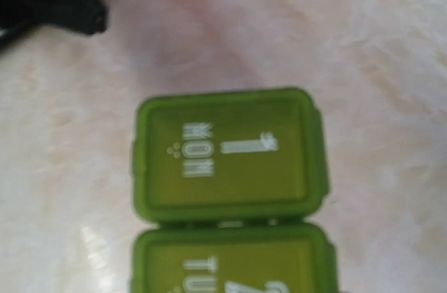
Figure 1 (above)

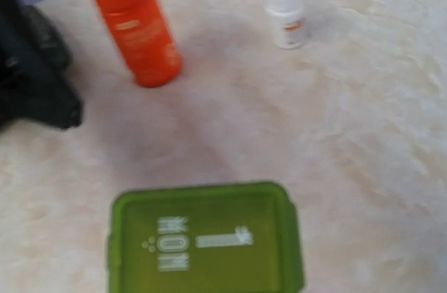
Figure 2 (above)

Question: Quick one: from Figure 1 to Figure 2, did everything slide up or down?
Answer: down

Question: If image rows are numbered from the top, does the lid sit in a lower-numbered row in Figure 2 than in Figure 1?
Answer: no

